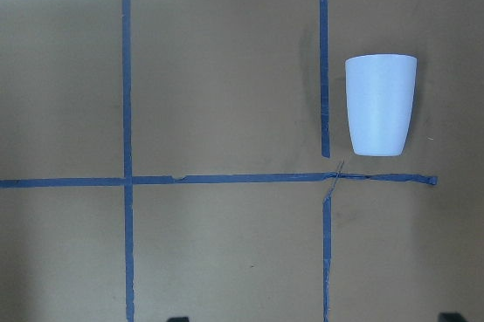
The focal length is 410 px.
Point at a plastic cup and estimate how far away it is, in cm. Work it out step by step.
Position in the image: (379, 80)
Edge pixels: (380, 54), (380, 155)
Size in the image = 155 - 54 = 101 px
True size ≈ 10.7 cm
Depth = focal length · true size / size in the image = 410 · 10.7 / 101 = 43.4 cm
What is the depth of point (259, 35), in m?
0.499
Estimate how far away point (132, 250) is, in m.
0.503
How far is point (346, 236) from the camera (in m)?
0.502
